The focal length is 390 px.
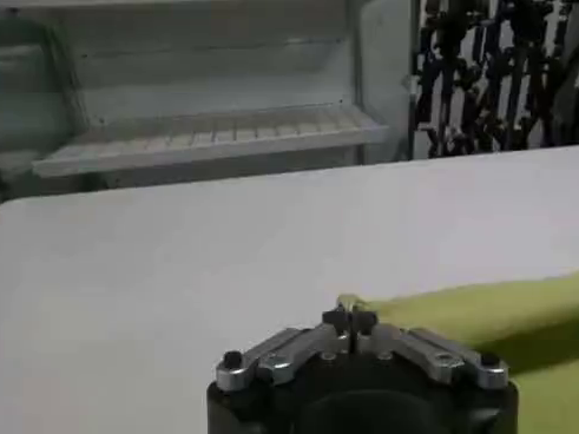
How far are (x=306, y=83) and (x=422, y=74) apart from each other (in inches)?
15.19

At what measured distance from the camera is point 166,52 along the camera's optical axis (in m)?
1.24

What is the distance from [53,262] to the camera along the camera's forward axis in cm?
40.8

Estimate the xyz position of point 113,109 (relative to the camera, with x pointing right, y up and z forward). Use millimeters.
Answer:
(-550, 340, 1282)

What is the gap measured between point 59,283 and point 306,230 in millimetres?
236

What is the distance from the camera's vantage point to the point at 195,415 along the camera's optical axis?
22.8 centimetres

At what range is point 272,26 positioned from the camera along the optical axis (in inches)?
48.67

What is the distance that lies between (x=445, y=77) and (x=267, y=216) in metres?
0.92

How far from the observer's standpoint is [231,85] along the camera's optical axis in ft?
4.24

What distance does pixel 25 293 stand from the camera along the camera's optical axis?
1.195 feet

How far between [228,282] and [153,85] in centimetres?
109.6

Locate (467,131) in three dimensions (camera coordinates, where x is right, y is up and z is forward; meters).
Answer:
(0.525, 0.252, 1.102)

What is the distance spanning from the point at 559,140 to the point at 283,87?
1028 mm

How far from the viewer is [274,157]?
1.38 meters

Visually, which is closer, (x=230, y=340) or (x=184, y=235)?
(x=230, y=340)

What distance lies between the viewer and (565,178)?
1.595ft

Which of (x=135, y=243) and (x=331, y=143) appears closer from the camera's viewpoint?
(x=135, y=243)

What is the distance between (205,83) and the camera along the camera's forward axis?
4.205ft

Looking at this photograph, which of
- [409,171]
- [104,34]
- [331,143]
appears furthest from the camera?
[104,34]

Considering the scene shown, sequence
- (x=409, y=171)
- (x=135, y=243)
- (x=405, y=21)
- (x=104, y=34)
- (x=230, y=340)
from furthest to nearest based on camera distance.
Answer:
(x=104, y=34) → (x=405, y=21) → (x=409, y=171) → (x=135, y=243) → (x=230, y=340)

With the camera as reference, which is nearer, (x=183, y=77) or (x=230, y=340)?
(x=230, y=340)

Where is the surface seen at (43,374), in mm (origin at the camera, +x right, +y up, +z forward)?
(-163, -105, 272)

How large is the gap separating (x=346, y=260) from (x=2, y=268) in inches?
13.29
